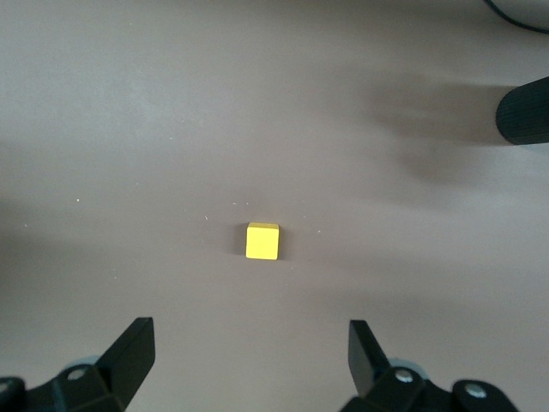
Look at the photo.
Prompt: From the camera, how far is the block at 263,242 in inches? Answer in JSON.
Response: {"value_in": 20.3}

Prompt: would the block at 263,242 be more than 5 inches across
Answer in JSON.
Response: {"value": false}

